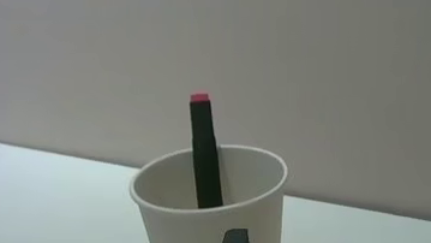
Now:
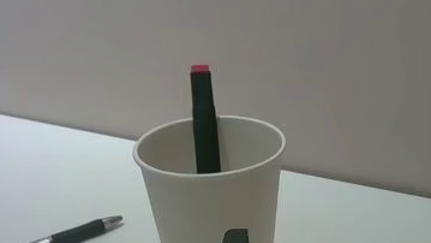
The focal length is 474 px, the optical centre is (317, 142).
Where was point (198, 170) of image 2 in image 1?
[199, 203]
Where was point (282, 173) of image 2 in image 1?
[286, 199]
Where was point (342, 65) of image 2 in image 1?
[346, 89]
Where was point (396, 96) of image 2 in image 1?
[402, 119]
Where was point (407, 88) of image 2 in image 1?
[413, 110]
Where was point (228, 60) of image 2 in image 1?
[231, 87]
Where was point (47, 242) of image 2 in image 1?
out of view
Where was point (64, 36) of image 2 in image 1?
[68, 67]
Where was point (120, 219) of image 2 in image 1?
out of view
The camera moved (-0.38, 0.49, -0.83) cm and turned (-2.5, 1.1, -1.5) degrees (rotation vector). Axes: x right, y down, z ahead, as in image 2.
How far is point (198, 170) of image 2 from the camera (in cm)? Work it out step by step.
Match in image 1: (199, 203)
Lens distortion: small
With the camera's turn undone = (199, 203) rotated by (2.5, -1.1, 1.5) degrees = (189, 179)
Disparity in x = 189 - 198 = -9 px, too small to triangulate
Depth by eye ≈ 30.4 cm
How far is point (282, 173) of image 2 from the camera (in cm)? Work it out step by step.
Match in image 1: (286, 199)
Lens distortion: small
With the camera's turn undone = (286, 199) rotated by (2.5, -1.1, 1.5) degrees = (276, 177)
Disparity in x = 276 - 282 = -6 px, too small to triangulate
Depth by eye ≈ 49.7 cm
